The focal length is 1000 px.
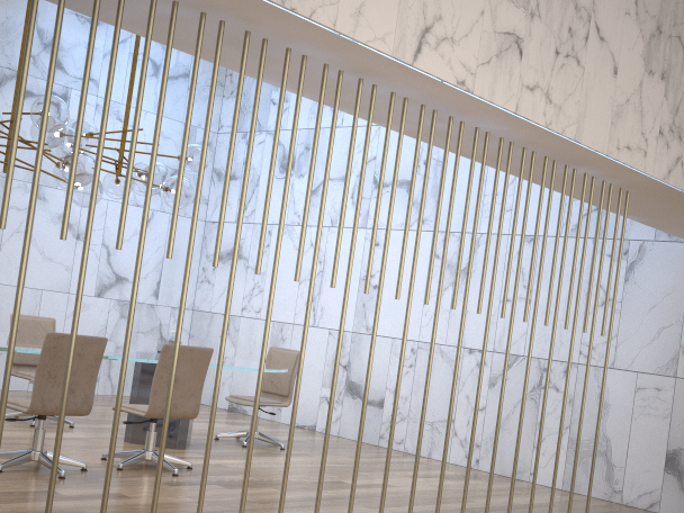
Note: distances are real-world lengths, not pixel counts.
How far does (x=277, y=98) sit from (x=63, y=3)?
987 cm

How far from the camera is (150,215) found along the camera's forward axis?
13269mm

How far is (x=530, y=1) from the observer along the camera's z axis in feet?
17.1

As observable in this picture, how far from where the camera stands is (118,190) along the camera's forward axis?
30.3ft

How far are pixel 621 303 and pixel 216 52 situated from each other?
6539 millimetres

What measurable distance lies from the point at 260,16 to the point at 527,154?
2585 millimetres

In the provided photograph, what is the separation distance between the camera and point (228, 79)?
46.1 ft

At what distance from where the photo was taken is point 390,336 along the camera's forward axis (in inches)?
450

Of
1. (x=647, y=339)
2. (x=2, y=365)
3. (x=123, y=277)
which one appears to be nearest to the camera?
(x=647, y=339)

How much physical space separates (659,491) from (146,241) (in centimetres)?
729

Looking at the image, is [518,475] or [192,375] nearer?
[192,375]

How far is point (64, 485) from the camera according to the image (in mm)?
6555

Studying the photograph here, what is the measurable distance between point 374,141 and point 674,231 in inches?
172

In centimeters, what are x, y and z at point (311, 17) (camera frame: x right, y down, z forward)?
(-12, -96, 405)

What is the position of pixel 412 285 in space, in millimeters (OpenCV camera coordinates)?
(355, 146, 5051)

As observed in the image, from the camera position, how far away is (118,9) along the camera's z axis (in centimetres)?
370

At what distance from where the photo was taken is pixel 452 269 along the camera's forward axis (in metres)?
11.0

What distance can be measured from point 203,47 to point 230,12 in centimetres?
63

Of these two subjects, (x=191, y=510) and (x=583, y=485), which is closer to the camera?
(x=191, y=510)

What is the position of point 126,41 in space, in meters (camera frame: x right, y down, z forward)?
(-2.76, -2.75, 12.87)

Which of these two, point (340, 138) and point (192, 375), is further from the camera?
point (340, 138)

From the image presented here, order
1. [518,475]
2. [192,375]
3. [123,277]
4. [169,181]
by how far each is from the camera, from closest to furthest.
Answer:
[192,375]
[169,181]
[518,475]
[123,277]

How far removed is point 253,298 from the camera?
13.1 m
